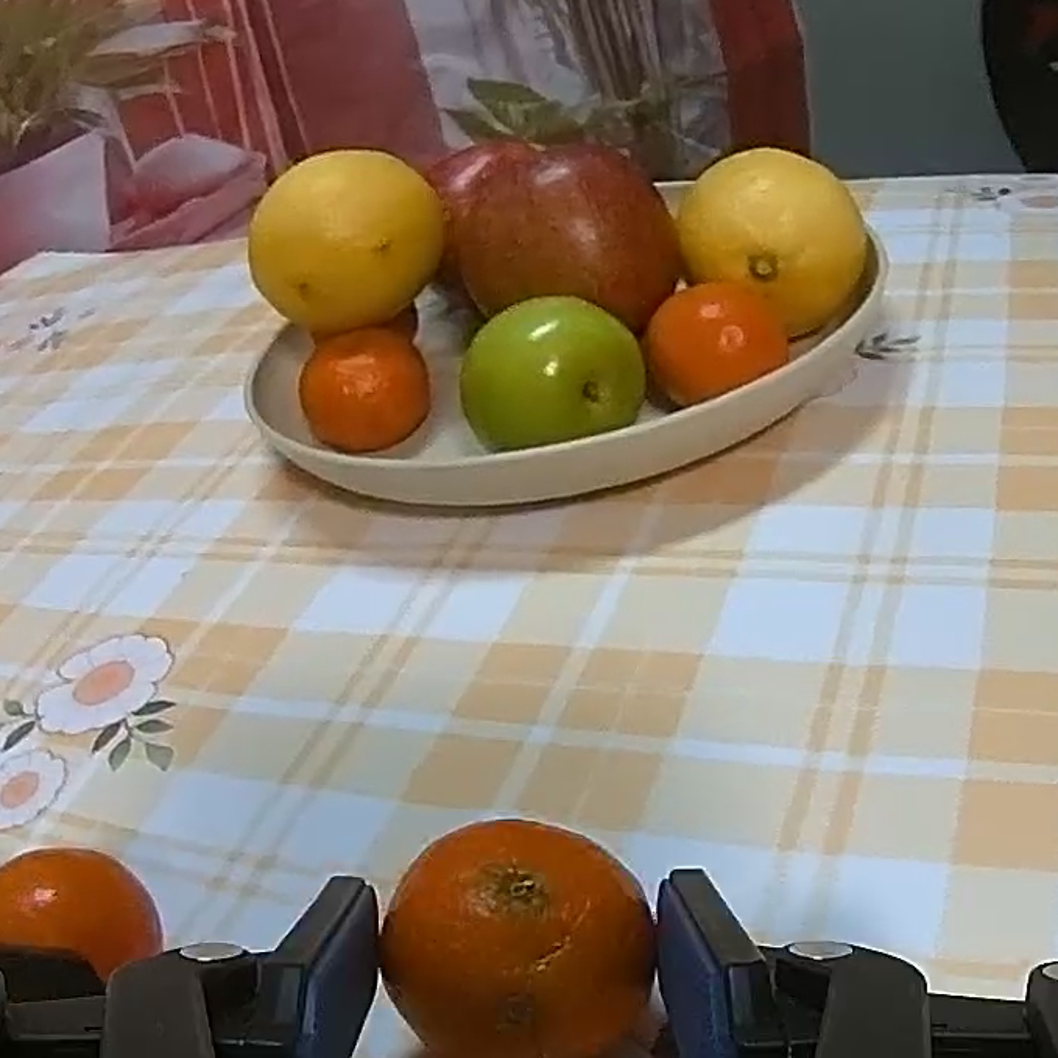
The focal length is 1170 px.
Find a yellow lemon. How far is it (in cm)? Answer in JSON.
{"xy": [349, 229], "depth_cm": 31.4}
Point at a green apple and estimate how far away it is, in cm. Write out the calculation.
Location: (557, 370)
Edges: (460, 385), (643, 354)
Apparent size = sqrt((643 - 460)^2 + (385 - 354)^2) = 186 px
Physical size: about 4.7 cm
Distance from the camera = focal length * physical size / apparent size = 1170 * 4.7 / 186 = 29.6 cm
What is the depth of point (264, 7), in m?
0.756
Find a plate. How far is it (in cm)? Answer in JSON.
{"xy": [435, 469], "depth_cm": 28.0}
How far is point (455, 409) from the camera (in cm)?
34.9
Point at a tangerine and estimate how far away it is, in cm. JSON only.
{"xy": [513, 940], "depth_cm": 13.4}
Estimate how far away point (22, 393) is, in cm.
48.6
